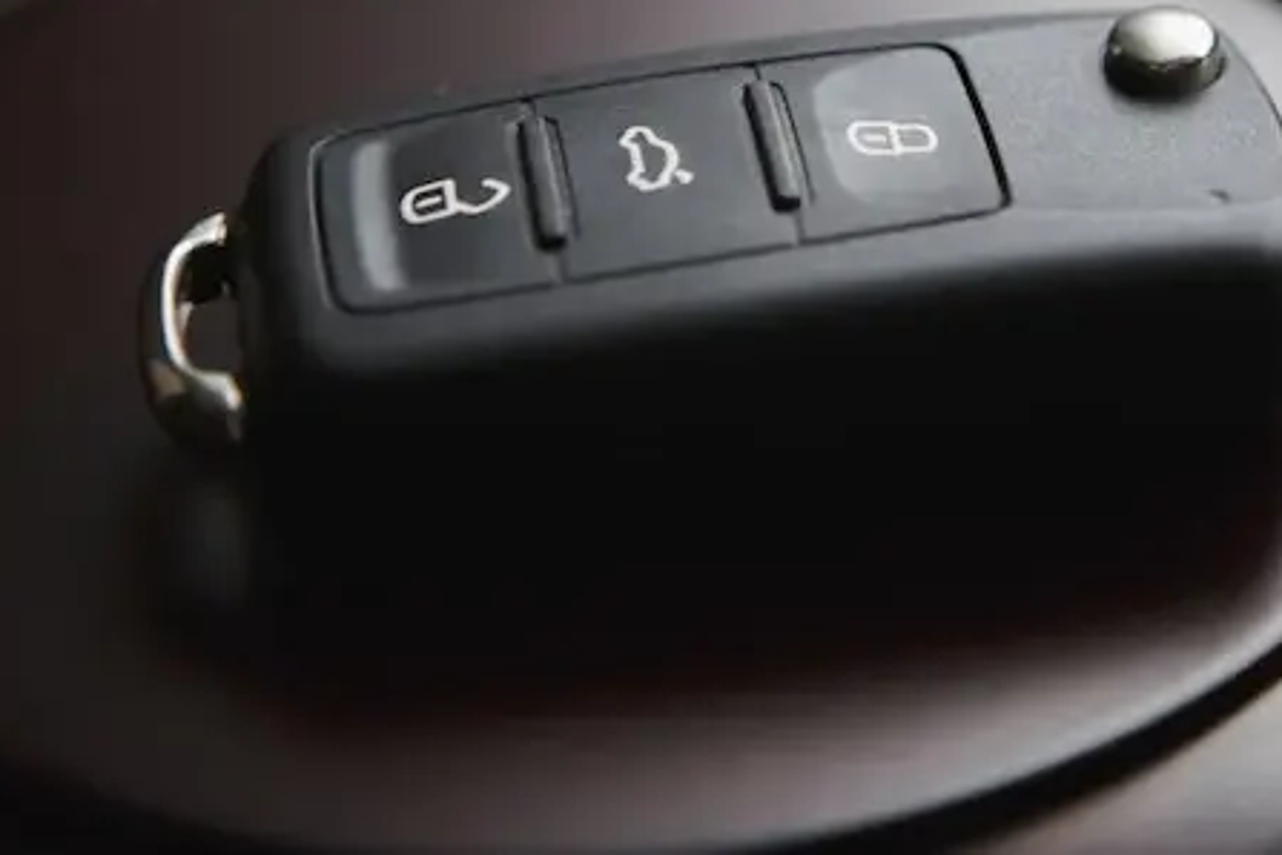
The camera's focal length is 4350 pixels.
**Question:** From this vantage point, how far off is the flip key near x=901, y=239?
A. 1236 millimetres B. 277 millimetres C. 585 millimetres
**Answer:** B. 277 millimetres

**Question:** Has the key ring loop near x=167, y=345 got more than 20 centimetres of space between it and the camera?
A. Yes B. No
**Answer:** A. Yes

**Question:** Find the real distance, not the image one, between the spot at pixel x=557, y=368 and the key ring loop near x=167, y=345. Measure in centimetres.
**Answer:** 2.8 centimetres

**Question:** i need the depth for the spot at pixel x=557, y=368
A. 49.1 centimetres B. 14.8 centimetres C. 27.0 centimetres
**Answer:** C. 27.0 centimetres

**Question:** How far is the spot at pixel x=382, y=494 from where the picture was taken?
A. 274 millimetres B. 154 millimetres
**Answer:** A. 274 millimetres

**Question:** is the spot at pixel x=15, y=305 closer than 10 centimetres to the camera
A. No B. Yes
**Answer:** A. No

